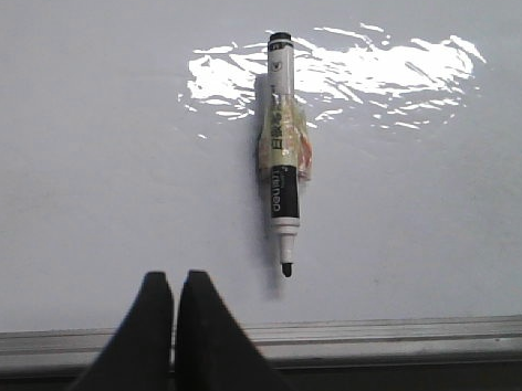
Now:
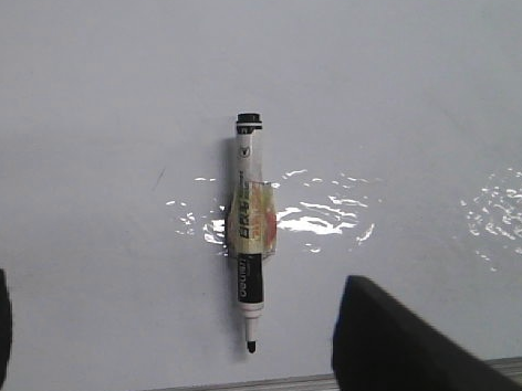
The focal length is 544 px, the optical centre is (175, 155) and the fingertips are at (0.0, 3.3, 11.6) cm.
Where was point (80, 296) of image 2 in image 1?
[99, 220]
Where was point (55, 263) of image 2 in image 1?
[76, 185]
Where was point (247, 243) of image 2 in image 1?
[280, 154]
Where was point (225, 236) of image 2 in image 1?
[256, 164]
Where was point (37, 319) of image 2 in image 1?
[52, 242]
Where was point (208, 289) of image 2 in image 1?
[238, 219]
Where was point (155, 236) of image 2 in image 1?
[181, 164]
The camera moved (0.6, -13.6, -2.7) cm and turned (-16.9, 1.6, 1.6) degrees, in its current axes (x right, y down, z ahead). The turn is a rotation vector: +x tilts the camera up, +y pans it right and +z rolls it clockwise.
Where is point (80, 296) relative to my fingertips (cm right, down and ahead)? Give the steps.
Match in image 1: (99, 220)
Lens distortion: small
With the camera's turn undone = (99, 220) rotated by (16.9, -1.6, -1.6) degrees = (82, 61)
Shift in y = 61 − 296 = -235 px
Pixels from centre = 61 − 155 = -94 px
Depth = (focal length × move down − pixels from centre × move ahead) ÷ shift = (544 × (-13.6) − (-94) × (-2.7)) ÷ (-235) = (-7398.4 − 253.8) ÷ (-235) = -7652.2 ÷ (-235) = 32.6 cm
Right of the camera = (x − centre x) × depth ÷ focal length = (80 − 175) × 32.6 ÷ 544 = -5.7 cm
Down from the camera = (y − centre y) × depth ÷ focal length = (296 − 155) × 32.6 ÷ 544 = 8.4 cm
From the fingertips = (right, down, depth) − fingertips = (-5.7, 8.4, 32.6) − (0.0, 3.3, 11.6) = (-5.7, 5.1, 21.0) cm
Between the fingers? no
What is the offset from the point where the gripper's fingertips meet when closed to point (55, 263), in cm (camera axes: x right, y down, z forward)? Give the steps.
Match in image 1: (76, 185)
Lens distortion: small
With the camera's turn undone = (76, 185) rotated by (16.9, -1.6, -1.6) degrees = (56, 25)
Shift in y = 25 − 263 = -238 px
Pixels from centre = 25 − 155 = -130 px
Depth = (focal length × move down − pixels from centre × move ahead) ÷ shift = (544 × (-13.6) − (-130) × (-2.7)) ÷ (-238) = (-7398.4 − 351) ÷ (-238) = -7749.4 ÷ (-238) = 32.6 cm
Right of the camera = (x − centre x) × depth ÷ focal length = (55 − 175) × 32.6 ÷ 544 = -7.2 cm
Down from the camera = (y − centre y) × depth ÷ focal length = (263 − 155) × 32.6 ÷ 544 = 6.5 cm
From the fingertips = (right, down, depth) − fingertips = (-7.2, 6.5, 32.6) − (0.0, 3.3, 11.6) = (-7.2, 3.2, 21.0) cm
Between the fingers? no
